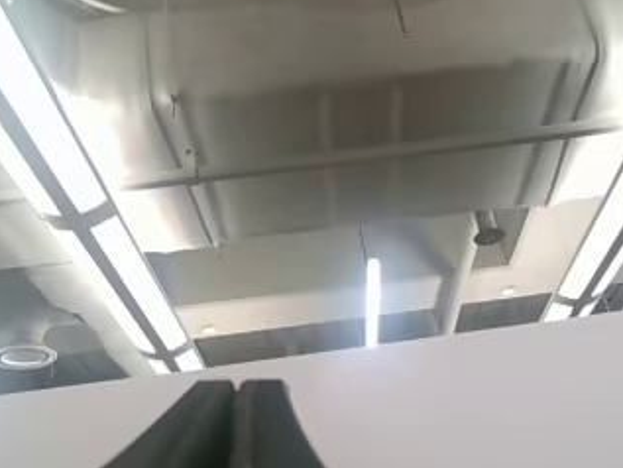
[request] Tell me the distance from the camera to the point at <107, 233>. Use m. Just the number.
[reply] 2.6
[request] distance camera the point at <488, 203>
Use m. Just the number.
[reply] 3.0
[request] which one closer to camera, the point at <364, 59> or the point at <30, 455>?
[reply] point at <30, 455>
